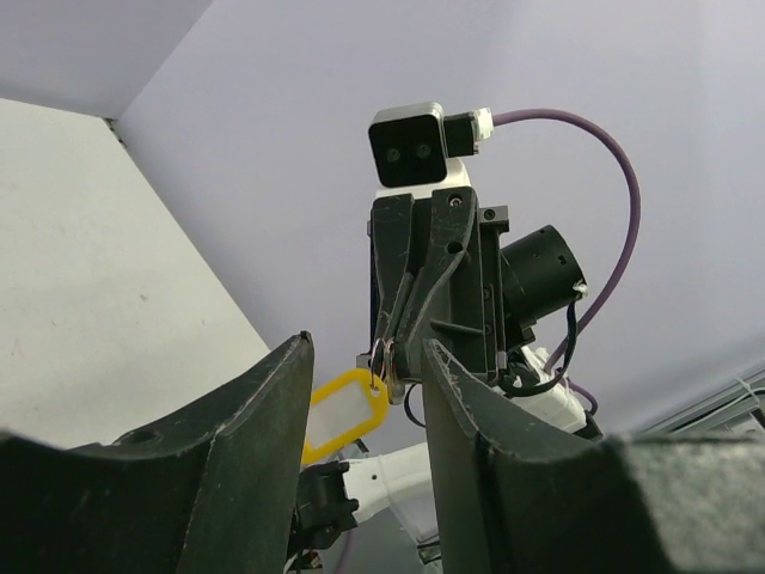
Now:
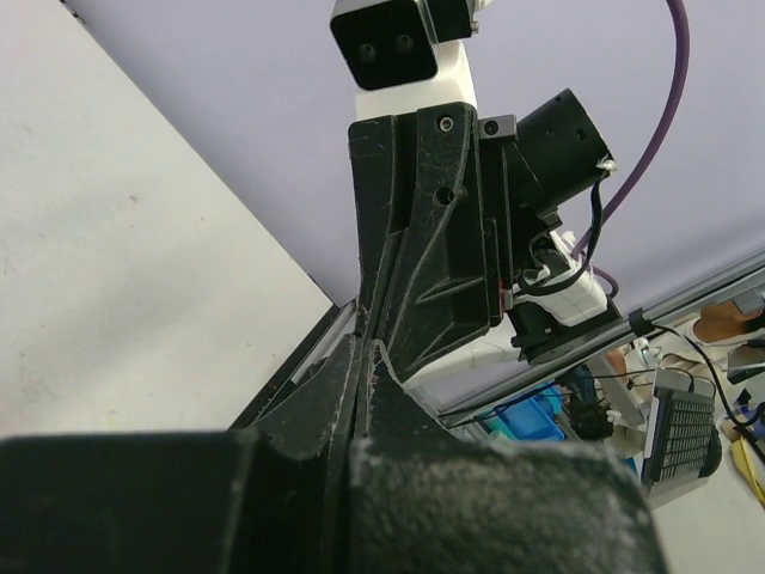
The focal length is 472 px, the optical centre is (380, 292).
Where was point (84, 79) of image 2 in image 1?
[118, 191]
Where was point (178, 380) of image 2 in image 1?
hidden
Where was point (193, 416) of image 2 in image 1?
hidden
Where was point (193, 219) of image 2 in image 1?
[194, 322]
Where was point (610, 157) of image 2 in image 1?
[584, 282]
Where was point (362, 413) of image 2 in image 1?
on the gripper
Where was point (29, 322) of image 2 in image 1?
[23, 404]
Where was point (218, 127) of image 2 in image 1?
[229, 242]
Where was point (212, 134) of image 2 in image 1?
[223, 248]
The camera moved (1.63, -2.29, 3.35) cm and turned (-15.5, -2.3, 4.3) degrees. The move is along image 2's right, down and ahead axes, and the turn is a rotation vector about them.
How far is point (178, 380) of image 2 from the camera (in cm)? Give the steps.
Same point in image 1: hidden, so can't triangulate
Estimated depth ≈ 56.4 cm
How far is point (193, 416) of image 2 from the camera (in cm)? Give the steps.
Same point in image 1: hidden, so can't triangulate
Estimated depth ≈ 55.3 cm
